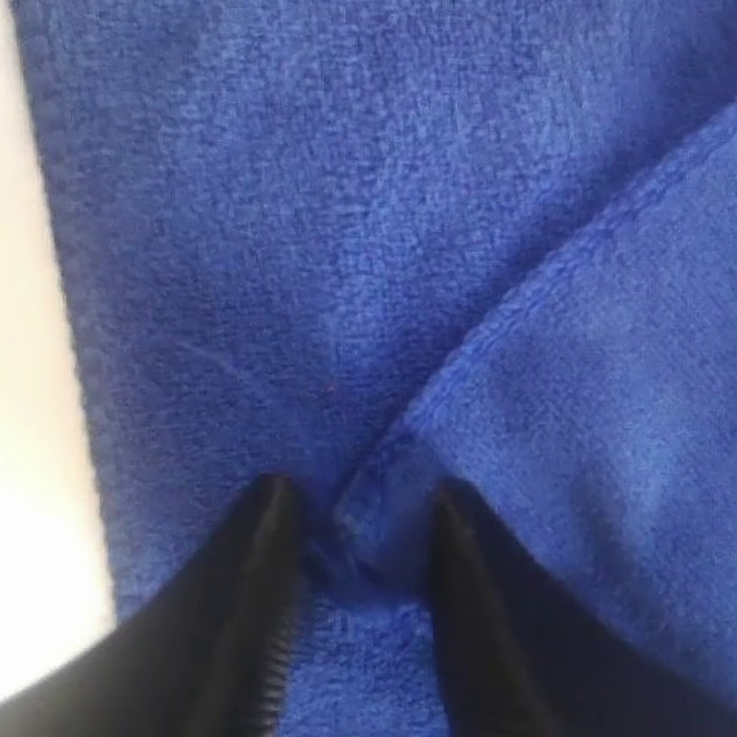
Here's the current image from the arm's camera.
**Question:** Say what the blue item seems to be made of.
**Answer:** It seems to be made of a soft, fuzzy fabric.

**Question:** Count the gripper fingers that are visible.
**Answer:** There are two gripper fingers visible.

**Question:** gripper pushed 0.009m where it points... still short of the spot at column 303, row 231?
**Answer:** yes

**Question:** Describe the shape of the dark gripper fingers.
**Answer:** They are long and narrow, tapering to rounded tips.

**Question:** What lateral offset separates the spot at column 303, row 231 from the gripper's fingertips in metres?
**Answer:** 0.009 left

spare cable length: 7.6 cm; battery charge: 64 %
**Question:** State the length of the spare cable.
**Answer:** 7.6 cm

